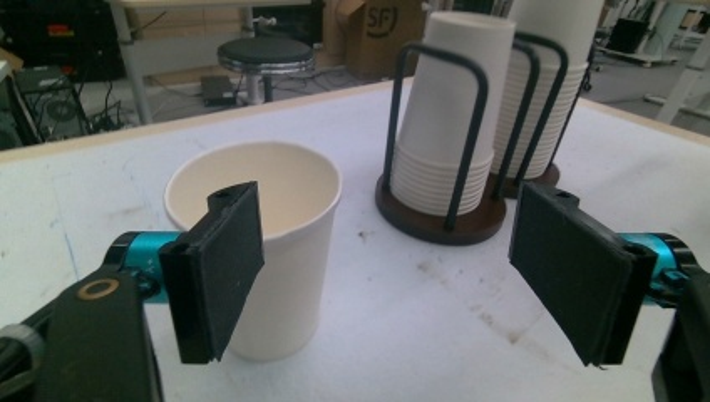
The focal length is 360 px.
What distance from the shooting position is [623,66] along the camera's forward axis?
3640 millimetres

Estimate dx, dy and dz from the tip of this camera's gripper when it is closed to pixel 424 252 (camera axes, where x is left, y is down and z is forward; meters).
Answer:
(-0.040, 0.029, 0.147)

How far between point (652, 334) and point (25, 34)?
277.8cm

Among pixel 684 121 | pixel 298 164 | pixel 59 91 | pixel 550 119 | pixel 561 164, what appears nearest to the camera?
pixel 298 164

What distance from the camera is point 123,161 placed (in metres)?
0.332

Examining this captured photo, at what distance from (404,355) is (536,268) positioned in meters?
0.121

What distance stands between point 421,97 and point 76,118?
5.196 ft

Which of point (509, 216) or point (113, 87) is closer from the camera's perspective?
point (509, 216)

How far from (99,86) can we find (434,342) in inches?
101.62

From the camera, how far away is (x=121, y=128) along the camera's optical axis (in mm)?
1702

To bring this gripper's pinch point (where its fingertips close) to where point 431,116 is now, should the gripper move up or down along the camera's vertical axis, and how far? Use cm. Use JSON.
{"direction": "up", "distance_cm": 6.4}

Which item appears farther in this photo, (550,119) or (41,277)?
(550,119)

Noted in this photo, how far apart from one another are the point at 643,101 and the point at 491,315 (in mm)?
3413

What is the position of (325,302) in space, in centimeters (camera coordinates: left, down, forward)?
(1.8, 6.1, 21.8)

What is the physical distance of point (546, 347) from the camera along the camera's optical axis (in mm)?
203

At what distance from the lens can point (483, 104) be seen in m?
0.209

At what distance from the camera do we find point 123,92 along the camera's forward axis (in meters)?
2.079

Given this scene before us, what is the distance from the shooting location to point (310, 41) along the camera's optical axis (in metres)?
2.754

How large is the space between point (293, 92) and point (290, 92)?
0.021 meters

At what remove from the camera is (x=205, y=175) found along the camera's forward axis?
170 mm

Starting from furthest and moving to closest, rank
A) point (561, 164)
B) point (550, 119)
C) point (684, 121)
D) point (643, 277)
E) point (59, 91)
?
1. point (684, 121)
2. point (59, 91)
3. point (561, 164)
4. point (550, 119)
5. point (643, 277)

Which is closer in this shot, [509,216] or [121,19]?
[509,216]

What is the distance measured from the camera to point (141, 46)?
1524 mm

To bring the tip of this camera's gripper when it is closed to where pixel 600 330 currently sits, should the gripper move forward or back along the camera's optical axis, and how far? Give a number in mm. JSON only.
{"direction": "back", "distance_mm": 42}

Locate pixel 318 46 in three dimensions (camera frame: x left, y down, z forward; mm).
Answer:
(278, -1190, 2786)

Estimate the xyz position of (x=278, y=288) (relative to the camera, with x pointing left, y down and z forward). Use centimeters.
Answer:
(3.3, 3.8, 15.7)

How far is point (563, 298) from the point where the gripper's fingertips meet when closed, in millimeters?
51
